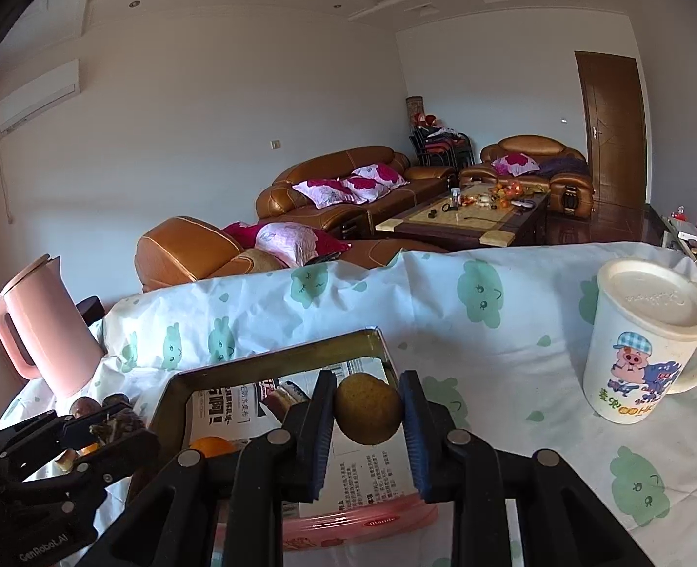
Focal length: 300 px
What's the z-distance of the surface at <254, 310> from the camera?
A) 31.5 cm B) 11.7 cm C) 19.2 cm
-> A)
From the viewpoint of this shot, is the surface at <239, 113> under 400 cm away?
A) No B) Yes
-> B)
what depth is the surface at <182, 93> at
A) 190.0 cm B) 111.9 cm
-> A)
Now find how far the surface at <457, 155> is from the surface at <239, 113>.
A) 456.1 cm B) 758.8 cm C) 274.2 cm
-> C)
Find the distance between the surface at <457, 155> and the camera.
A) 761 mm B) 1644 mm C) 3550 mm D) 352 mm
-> C)
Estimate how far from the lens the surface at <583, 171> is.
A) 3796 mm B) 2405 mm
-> B)
